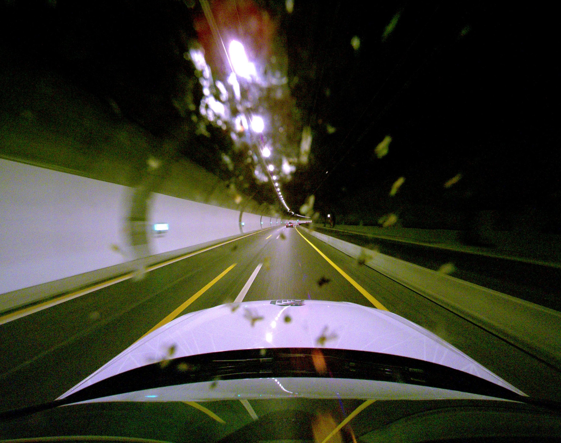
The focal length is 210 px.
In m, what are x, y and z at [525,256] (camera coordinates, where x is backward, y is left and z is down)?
(-7.93, -9.09, 1.35)

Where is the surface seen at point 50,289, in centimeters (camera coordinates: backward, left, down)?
(-488, 543, 159)

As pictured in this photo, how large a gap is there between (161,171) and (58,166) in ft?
13.8

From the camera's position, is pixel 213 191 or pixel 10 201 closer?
pixel 10 201

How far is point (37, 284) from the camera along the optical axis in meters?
5.31

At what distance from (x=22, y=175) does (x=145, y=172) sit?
3965 mm

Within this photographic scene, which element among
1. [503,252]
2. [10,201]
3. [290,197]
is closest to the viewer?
[10,201]

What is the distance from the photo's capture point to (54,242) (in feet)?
19.5

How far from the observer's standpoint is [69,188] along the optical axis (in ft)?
20.5

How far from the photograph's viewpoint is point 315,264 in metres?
7.30

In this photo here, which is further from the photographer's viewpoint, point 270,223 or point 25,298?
point 270,223

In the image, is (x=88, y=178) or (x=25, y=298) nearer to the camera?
(x=25, y=298)

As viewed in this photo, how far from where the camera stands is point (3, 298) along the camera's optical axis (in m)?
4.37

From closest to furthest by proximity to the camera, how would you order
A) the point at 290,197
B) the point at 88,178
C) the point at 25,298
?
the point at 25,298 → the point at 88,178 → the point at 290,197

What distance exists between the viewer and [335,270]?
6544 millimetres

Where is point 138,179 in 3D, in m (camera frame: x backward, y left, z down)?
(-8.77, 6.11, -1.68)

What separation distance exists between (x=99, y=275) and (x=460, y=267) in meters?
10.9

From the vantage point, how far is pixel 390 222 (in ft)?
68.2

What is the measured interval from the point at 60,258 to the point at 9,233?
4.19 feet

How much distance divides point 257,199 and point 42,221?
28508 millimetres

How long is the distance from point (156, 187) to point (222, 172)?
20.8 feet

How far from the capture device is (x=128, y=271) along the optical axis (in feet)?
21.3

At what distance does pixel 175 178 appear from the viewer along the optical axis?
1122 centimetres
